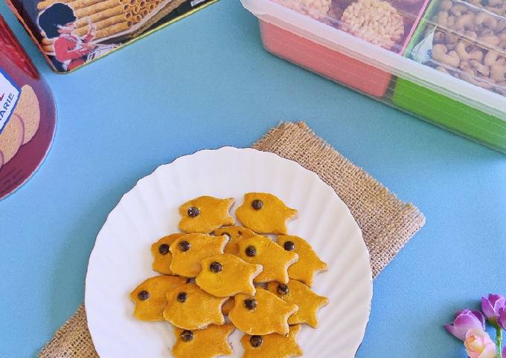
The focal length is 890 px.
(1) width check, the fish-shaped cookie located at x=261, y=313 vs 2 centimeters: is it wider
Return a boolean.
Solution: True
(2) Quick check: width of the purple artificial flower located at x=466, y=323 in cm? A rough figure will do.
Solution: About 3 centimeters.
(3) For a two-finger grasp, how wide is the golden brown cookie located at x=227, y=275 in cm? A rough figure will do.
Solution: About 3 centimeters.
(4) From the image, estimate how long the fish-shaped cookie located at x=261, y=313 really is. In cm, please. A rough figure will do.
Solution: About 5 centimeters.
